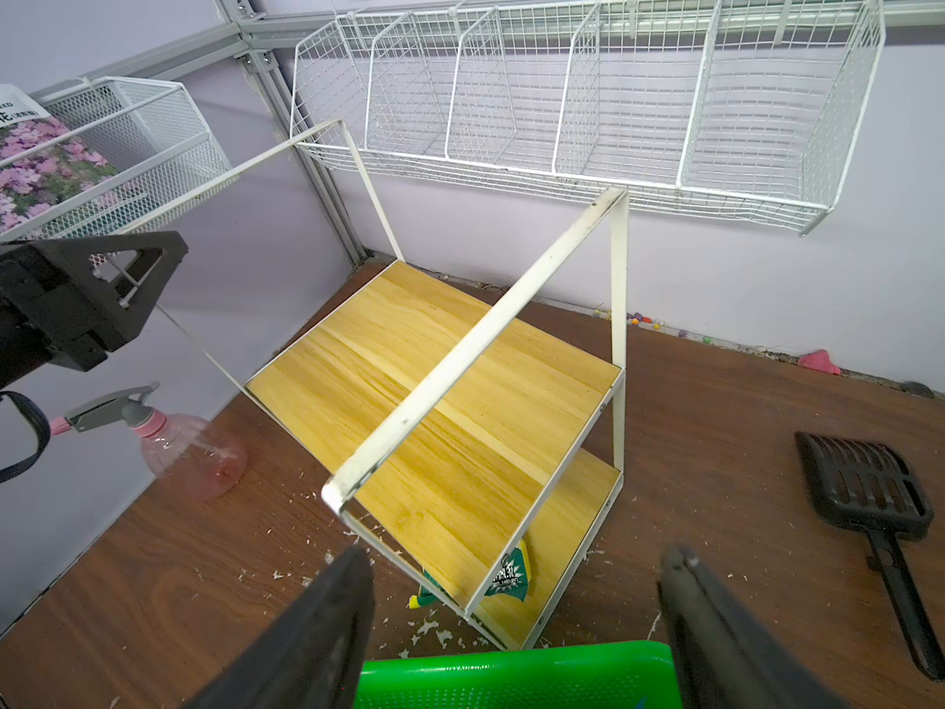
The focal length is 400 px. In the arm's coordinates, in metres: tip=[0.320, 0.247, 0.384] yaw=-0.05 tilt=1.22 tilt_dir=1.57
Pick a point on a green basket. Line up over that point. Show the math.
Green basket: at (622, 675)
Spot straight below the gripper: (562, 693)
Offset right in the image ≈ 0.048 m
Offset up in the image ≈ 0.009 m
Image right, in the arm's axes = (cos(yaw), sin(yaw)) = (cos(-0.05), sin(-0.05)) = (0.999, -0.050)
Image up, in the arm's axes = (-sin(yaw), cos(yaw)) = (0.050, 0.999)
Move = offset right × image right + offset up × image up = 0.048 × (0.999, -0.050) + 0.009 × (0.050, 0.999) = (0.048, 0.007) m
Goal = tip + move = (0.320, 0.247) + (0.048, 0.007) = (0.368, 0.254) m
Distance to move = √(0.048² + 0.007²) = 0.049 m
Lined up already (within 0.02 m)? 0.049 ≥ 0.02, so no
